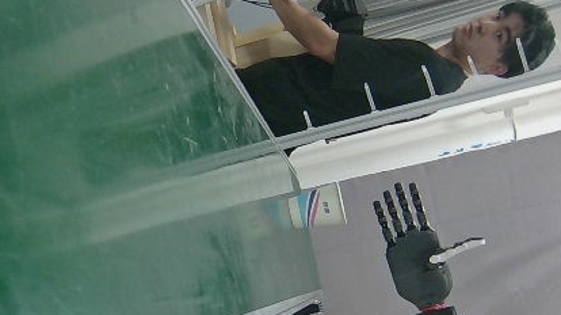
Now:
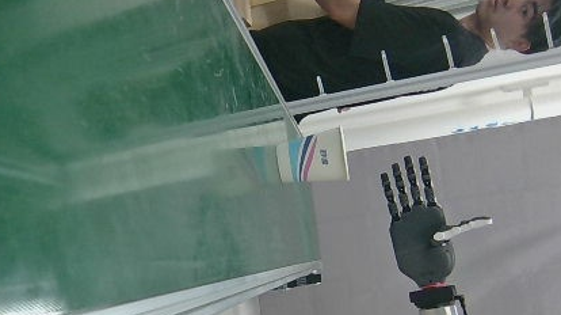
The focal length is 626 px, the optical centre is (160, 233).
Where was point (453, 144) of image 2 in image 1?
[441, 168]
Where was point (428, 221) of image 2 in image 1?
[423, 245]
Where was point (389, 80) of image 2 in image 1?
[374, 111]
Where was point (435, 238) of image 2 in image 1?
[431, 261]
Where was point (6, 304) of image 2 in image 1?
out of view
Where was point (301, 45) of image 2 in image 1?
[286, 82]
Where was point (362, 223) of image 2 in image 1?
[358, 250]
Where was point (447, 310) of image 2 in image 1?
out of view
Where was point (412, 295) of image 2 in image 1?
out of view
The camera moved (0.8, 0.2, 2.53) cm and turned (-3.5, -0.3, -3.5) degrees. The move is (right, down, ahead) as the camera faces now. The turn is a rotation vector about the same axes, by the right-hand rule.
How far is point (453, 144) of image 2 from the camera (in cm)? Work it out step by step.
Same point in image 1: (441, 168)
Lens distortion: small
Without the rotation = (441, 168) rotated by (3.5, 0.3, 3.5) degrees = (452, 146)
Parallax in y = 146 - 144 = 2 px, too small to triangulate
Estimated depth: about 153.3 cm
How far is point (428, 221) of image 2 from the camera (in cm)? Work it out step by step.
Same point in image 1: (423, 245)
Lens distortion: small
Without the rotation = (423, 245) rotated by (3.5, 0.3, 3.5) degrees = (427, 223)
Parallax in y = 223 - 221 = 2 px, too small to triangulate
Estimated depth: about 124.9 cm
